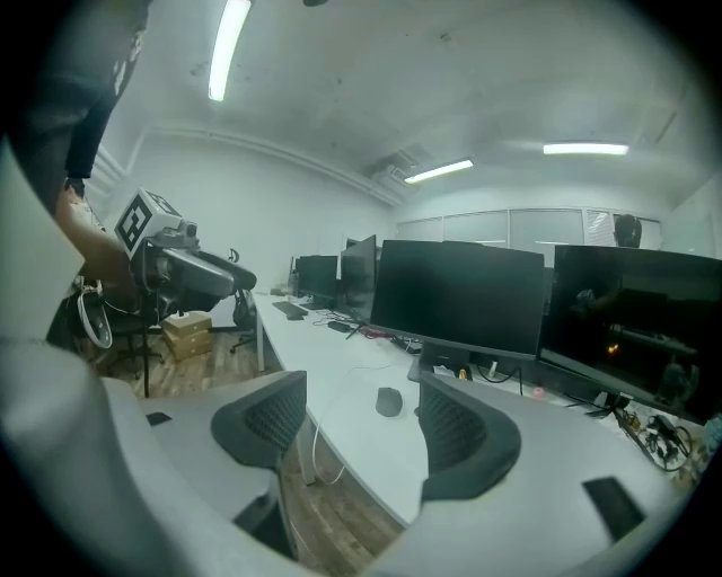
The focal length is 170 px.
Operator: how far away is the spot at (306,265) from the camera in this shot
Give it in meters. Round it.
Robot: 1.50 meters
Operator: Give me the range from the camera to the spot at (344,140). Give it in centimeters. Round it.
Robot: 247 centimeters
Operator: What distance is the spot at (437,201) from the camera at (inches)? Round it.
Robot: 122 inches
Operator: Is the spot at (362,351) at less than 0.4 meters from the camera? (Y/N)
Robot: N
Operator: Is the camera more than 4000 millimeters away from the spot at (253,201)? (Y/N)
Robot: N
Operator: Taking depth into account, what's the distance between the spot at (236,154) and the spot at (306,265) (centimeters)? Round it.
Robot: 231 centimeters
